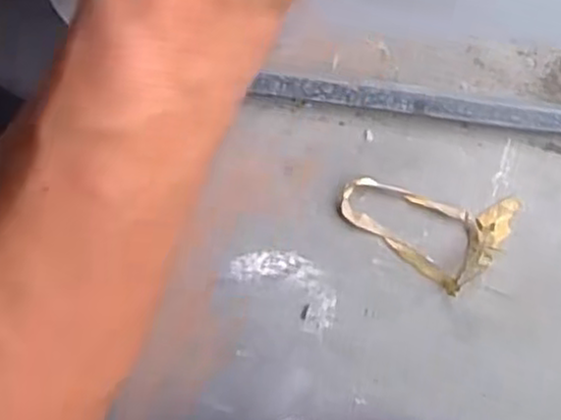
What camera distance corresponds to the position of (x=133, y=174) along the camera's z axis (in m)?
0.253

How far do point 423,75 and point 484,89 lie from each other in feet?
0.235

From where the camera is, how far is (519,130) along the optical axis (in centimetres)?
78.7

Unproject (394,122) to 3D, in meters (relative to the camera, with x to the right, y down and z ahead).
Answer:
(0.128, -0.099, 0.847)

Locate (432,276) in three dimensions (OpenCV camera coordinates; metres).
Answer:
(0.160, 0.070, 0.792)

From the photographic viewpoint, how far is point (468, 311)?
0.785 metres

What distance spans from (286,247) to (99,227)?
1.897ft

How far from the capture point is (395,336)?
79.4 centimetres

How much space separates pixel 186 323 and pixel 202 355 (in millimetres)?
39

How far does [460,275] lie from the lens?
0.778 m

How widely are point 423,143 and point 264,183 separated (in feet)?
0.595

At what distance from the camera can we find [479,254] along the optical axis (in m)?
0.779

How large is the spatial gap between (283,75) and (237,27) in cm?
59.8

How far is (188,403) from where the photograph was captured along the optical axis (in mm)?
805

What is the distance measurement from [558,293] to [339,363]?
24.0 centimetres

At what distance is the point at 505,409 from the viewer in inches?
29.86

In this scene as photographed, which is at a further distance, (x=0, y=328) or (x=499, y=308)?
(x=499, y=308)

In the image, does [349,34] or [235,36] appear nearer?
[235,36]

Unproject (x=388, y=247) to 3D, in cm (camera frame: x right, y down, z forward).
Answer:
(11.6, 4.1, 81.1)

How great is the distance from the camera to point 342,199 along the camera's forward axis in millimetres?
823

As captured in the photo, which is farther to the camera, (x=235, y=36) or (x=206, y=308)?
(x=206, y=308)

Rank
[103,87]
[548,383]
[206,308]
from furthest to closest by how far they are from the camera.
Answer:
[206,308] → [548,383] → [103,87]

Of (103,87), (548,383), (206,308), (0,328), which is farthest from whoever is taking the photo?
(206,308)
